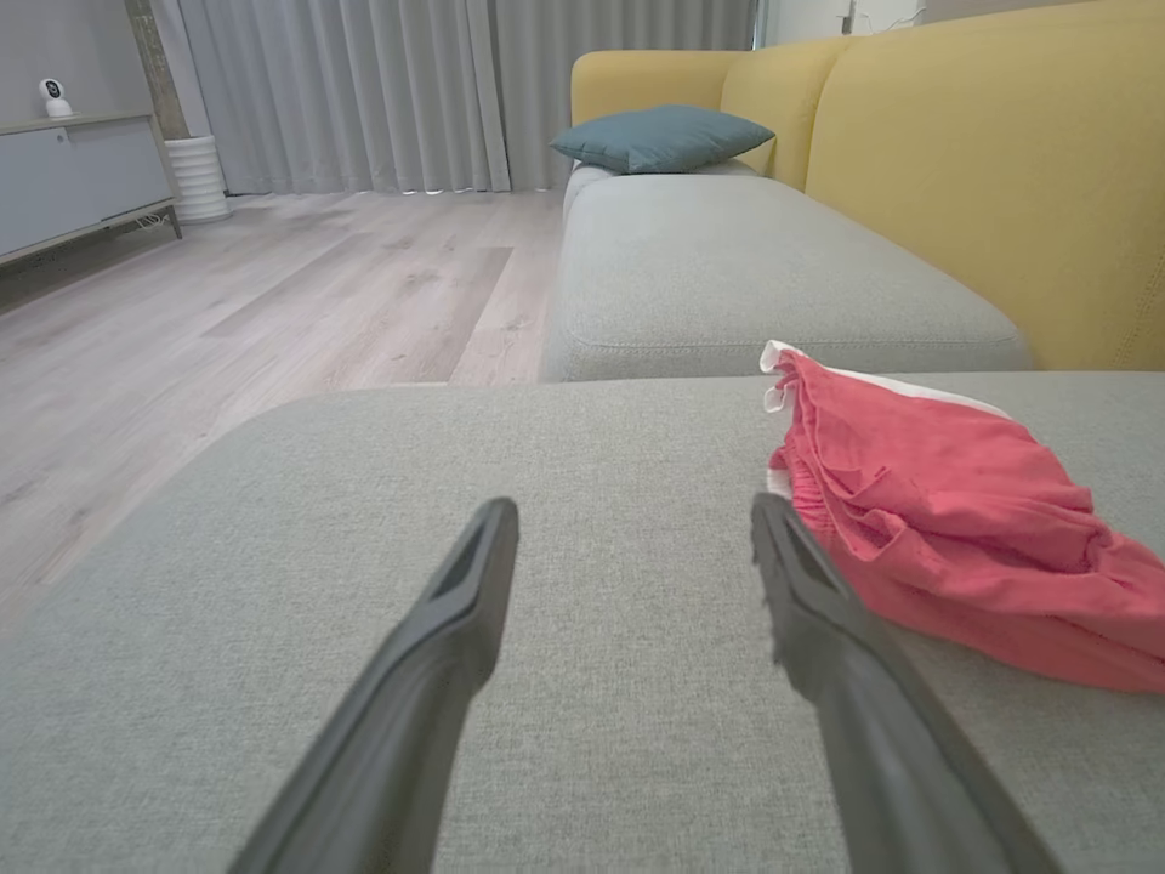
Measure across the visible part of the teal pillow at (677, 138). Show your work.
True span ≈ 62.7 cm
Edges: (555, 138), (769, 138)
Apparent span = 769 - 555 = 214 px
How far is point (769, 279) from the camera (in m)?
0.711
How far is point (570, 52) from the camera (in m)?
3.148
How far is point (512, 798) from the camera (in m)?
0.194
